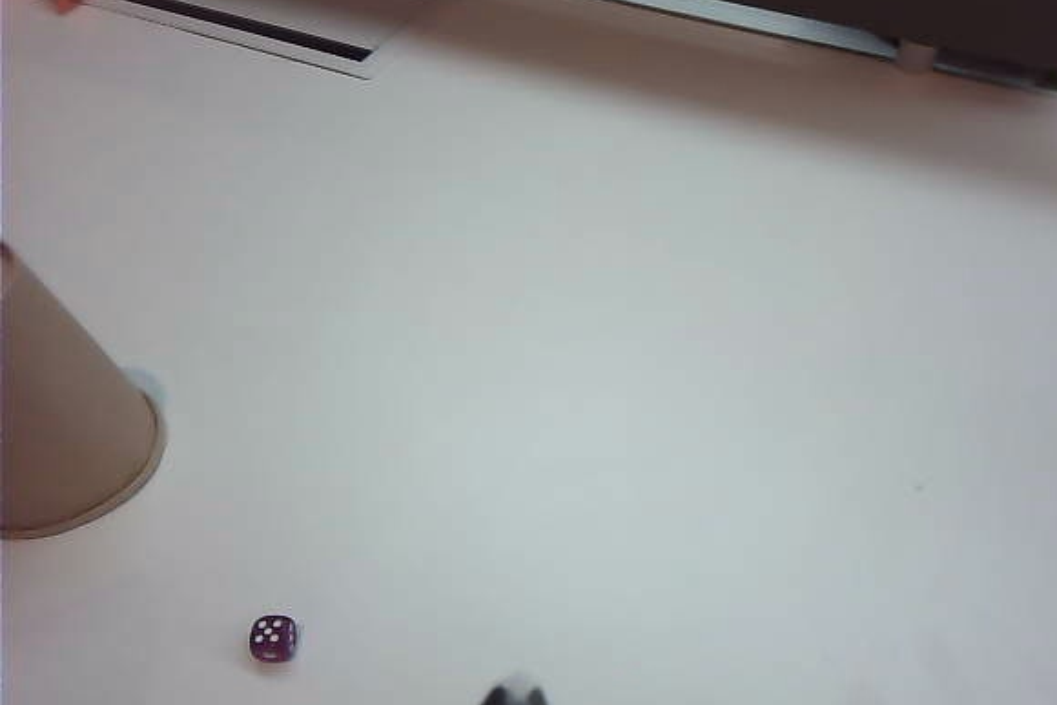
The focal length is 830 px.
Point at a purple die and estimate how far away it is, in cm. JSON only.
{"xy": [276, 640], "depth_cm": 27.6}
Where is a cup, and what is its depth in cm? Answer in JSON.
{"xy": [64, 434], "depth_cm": 29.1}
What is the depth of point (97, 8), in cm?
56.4
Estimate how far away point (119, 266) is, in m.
0.403
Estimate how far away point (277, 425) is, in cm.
34.4
